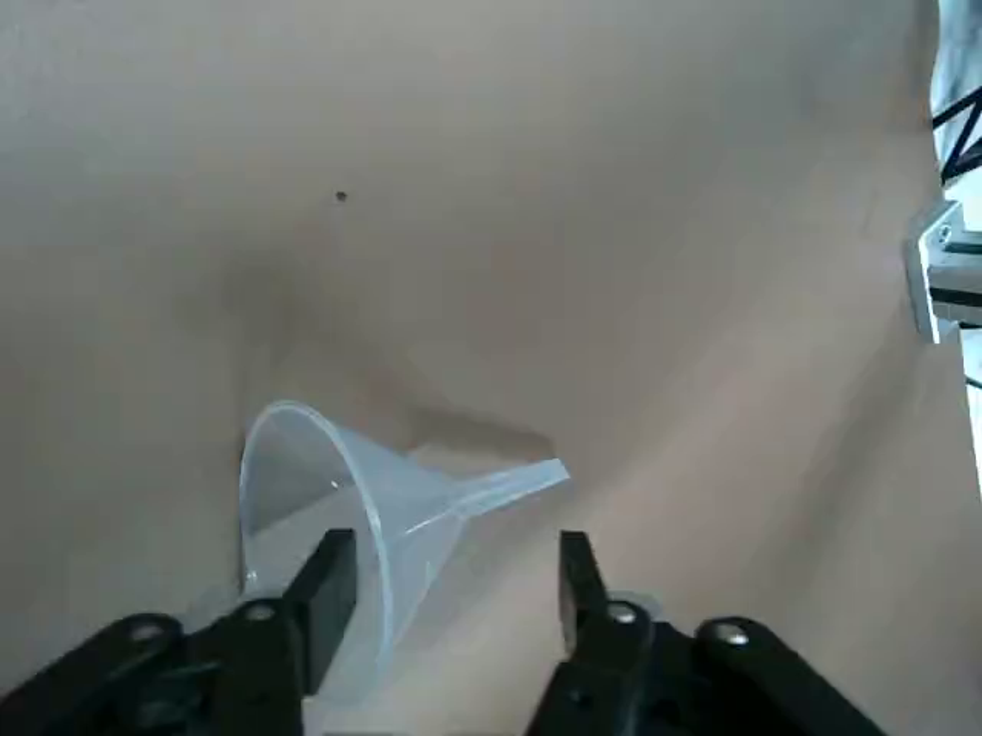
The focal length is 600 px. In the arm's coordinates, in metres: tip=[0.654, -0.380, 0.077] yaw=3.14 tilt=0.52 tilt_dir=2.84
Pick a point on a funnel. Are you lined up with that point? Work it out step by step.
Funnel: at (312, 479)
Going straight down, the gripper lands at: (420, 519)
Gap right in the picture: about -0.022 m
Gap up in the picture: about -0.004 m
Picture right, in the arm's axes = (cos(yaw), sin(yaw)) = (cos(3.14), sin(3.14)) = (-1.000, 0.002)
Picture up, in the arm's axes = (-sin(yaw), cos(yaw)) = (-0.002, -1.000)
Move = gap right * picture right + gap up * picture up = -0.022 * (-1.000, 0.002) + (-0.004) * (-0.002, -1.000) = (0.022, 0.004) m
Goal = tip + move = (0.654, -0.380) + (0.022, 0.004) = (0.676, -0.376) m
Distance to move = sqrt(0.022^2 + 0.004^2) = 0.022 m
Lined up (within 0.02 m)? 0.022 >= 0.02, so no
